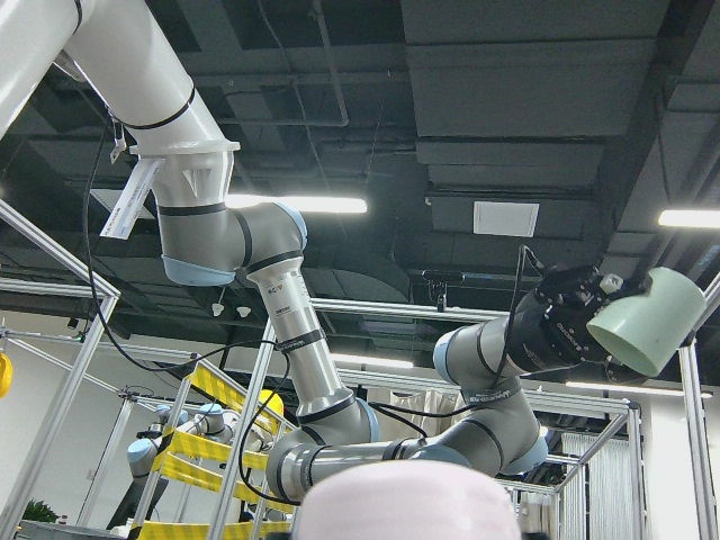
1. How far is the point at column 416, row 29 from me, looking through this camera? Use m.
Estimated at 2.738 meters.
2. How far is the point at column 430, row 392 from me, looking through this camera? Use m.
Estimated at 1.985 meters.
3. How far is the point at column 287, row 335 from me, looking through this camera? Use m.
Estimated at 0.927 meters.
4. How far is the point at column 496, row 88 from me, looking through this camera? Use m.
Estimated at 2.994 meters.
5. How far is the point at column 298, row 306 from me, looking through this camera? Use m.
Estimated at 0.940 meters.
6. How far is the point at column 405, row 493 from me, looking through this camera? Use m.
Estimated at 0.204 meters.
